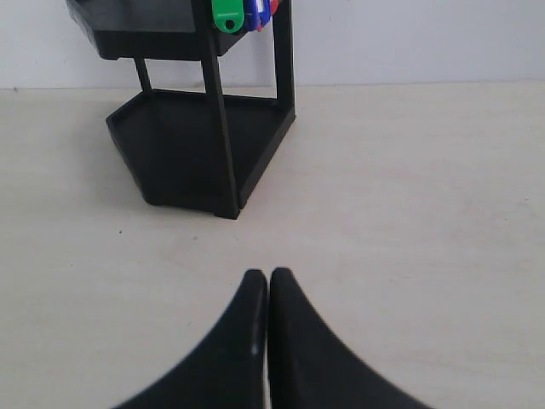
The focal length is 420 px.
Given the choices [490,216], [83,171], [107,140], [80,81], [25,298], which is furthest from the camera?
[80,81]

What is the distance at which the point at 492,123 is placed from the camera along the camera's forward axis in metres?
0.529

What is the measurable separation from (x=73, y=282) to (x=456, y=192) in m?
0.368

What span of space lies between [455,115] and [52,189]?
503 mm

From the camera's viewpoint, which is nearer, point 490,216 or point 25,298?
point 25,298

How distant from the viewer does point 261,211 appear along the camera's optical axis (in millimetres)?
421

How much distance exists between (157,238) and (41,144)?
28.5cm

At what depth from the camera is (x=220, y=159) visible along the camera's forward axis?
38.4cm

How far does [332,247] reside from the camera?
0.373 m

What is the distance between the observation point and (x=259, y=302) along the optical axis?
0.309 ft

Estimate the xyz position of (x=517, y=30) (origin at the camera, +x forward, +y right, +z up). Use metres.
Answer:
(0.574, 0.333, 0.212)

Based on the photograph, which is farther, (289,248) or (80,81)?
(80,81)

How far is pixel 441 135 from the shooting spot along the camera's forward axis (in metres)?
0.514

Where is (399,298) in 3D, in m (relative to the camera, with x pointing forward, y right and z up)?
(0.324, 0.099, -0.086)

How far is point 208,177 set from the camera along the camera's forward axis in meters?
0.451

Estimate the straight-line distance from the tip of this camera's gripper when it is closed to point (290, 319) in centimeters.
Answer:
3.3

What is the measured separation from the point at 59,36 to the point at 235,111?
1.097 feet

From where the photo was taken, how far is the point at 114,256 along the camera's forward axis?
1.263 feet

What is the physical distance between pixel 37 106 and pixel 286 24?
436 millimetres

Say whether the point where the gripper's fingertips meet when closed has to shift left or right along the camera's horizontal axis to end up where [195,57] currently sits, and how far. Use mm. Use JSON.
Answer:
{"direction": "left", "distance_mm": 57}

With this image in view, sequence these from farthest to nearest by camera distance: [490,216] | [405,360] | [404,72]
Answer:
1. [404,72]
2. [490,216]
3. [405,360]

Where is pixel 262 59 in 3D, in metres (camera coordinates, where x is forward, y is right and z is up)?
(0.656, -0.013, 0.198)

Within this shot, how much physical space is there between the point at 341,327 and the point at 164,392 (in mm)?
265

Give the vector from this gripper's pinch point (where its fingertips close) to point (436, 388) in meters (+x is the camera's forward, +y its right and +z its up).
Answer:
(0.147, 0.105, -0.096)

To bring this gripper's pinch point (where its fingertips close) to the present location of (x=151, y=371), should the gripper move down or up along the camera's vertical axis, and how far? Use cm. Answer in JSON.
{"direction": "down", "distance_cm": 9.5}

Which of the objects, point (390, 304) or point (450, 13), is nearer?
point (390, 304)

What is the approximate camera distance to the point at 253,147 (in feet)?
1.597
